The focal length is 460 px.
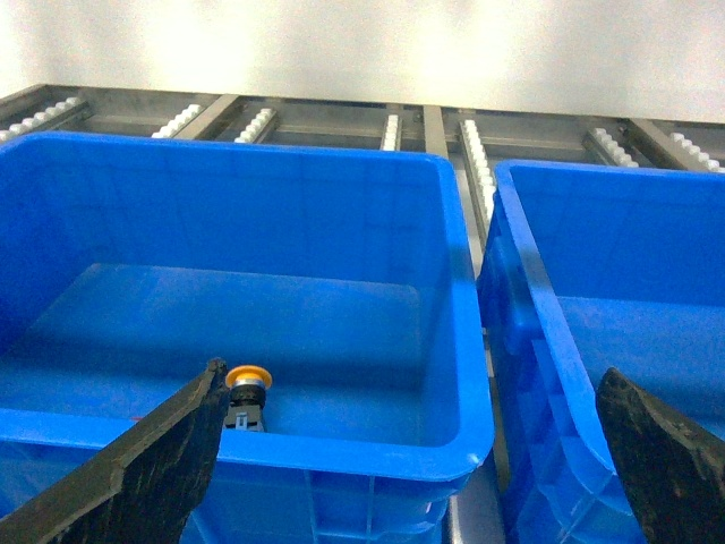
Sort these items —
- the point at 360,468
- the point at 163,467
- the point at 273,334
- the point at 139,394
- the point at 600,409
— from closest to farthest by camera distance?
1. the point at 163,467
2. the point at 600,409
3. the point at 360,468
4. the point at 139,394
5. the point at 273,334

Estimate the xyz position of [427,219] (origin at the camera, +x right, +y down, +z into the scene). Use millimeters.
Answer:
(56, -62, 466)

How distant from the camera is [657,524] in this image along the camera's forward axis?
3.24 inches

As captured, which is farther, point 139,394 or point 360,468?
point 139,394

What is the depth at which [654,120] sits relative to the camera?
3.444 feet

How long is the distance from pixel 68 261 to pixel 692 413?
0.669 m

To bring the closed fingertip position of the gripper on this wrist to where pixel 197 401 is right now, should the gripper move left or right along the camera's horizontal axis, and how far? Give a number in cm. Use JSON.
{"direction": "left", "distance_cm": 4.1}

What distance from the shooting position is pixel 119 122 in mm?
1126

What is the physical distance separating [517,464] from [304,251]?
312 millimetres

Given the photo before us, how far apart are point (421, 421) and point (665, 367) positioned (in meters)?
0.270

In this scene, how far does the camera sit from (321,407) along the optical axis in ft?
1.345

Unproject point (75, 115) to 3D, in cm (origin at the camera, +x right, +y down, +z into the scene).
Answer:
(-70.5, -39.1, 107.1)

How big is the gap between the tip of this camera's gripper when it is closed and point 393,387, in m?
0.337

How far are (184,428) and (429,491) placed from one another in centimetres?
15.2

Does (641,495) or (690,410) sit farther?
(690,410)

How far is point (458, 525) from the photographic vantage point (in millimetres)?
311

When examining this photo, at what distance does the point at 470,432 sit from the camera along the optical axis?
20.1 cm

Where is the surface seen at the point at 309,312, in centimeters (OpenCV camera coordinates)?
(-6.9, 3.6, 50.1)

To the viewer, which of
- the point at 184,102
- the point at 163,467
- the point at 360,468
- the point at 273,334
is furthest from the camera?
the point at 184,102

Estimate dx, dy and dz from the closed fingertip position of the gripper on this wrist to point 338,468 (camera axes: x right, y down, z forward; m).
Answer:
(-0.023, 0.054, 0.084)

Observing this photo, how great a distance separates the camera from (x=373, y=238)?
49.6 cm

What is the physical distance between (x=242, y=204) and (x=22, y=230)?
21.8 cm

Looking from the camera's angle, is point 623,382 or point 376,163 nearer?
point 623,382

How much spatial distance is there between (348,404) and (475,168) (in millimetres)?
612

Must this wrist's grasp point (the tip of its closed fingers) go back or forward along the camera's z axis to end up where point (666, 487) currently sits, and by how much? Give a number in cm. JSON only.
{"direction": "back", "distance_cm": 2.1}

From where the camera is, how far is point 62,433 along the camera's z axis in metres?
0.191

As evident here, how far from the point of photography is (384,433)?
389mm
